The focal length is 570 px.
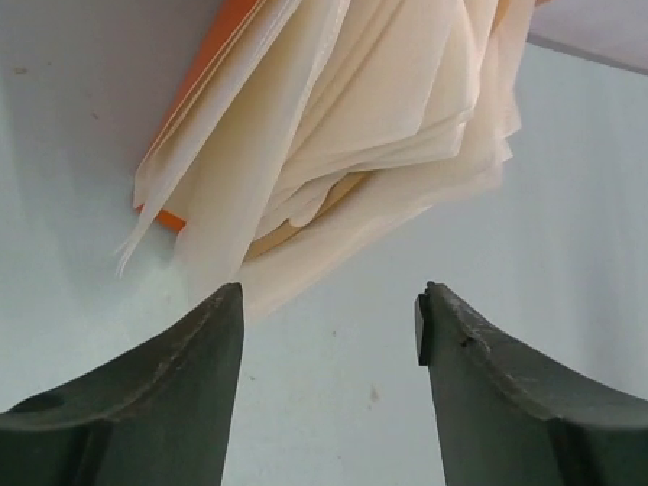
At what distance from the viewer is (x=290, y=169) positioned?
0.16 metres

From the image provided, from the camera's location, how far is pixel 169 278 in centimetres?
20.3

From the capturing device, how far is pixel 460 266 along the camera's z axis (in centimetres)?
32.0

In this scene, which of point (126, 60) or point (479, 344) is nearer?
point (479, 344)

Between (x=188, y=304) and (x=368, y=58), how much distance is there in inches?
4.38

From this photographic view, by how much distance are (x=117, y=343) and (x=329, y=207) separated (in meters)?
0.08

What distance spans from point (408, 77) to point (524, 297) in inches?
10.37

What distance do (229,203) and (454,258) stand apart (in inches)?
7.46

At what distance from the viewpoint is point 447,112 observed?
13.4 centimetres

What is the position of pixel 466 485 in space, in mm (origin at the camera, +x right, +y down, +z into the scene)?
(27, 45, 105)

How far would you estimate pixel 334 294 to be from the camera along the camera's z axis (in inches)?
10.02

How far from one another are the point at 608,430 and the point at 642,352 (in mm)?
511

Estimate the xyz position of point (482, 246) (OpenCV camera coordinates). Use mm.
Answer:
(95, 2, 336)

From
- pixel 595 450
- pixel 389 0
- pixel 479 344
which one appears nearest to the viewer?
pixel 595 450

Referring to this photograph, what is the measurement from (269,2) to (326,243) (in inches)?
2.81

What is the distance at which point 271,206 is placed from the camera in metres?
0.18

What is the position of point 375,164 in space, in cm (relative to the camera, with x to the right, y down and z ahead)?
(1.4, -2.2, 15.5)

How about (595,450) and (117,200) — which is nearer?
(595,450)

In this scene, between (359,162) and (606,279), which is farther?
(606,279)

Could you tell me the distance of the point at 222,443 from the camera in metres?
0.12

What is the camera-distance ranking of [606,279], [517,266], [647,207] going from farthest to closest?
[647,207], [606,279], [517,266]

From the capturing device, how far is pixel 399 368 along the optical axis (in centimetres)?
27.9

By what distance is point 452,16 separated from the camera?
0.13 metres
